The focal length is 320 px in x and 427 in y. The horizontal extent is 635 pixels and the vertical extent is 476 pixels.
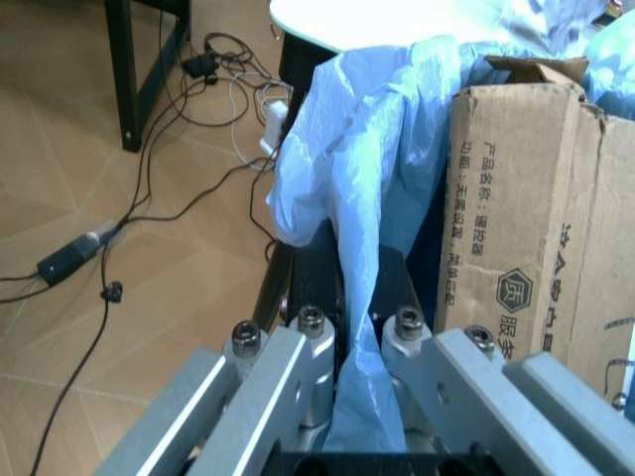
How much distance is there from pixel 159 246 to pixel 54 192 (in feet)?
1.136

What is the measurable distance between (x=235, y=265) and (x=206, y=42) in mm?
1049

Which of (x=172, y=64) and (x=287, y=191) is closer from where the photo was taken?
(x=287, y=191)

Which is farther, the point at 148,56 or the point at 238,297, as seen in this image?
the point at 148,56

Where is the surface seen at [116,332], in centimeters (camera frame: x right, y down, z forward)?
(-52.0, 18.5, 84.5)

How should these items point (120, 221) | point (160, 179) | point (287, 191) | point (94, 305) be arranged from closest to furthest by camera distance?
point (287, 191) → point (94, 305) → point (120, 221) → point (160, 179)

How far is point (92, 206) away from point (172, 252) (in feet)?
0.897

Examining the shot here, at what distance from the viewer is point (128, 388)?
79.2 centimetres

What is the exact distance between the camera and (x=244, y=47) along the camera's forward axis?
1.719m

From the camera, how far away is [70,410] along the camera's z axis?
737 millimetres

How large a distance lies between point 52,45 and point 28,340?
102.5cm

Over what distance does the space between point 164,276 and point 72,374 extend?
0.283 meters

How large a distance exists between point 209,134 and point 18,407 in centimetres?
88.4

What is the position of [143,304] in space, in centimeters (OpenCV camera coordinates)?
(-47.9, 13.8, 90.1)

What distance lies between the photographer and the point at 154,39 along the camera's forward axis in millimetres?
1515

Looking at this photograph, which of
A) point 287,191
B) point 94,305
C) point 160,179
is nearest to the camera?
point 287,191

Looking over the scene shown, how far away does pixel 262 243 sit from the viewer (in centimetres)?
112.1

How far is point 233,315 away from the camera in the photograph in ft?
3.146

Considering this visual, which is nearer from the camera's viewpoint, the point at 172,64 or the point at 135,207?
the point at 135,207

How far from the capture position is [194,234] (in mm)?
1061

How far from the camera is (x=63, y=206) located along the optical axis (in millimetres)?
976

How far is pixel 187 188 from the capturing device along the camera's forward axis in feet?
3.752

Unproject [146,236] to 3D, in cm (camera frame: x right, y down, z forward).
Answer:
(-52.6, -0.8, 100.8)
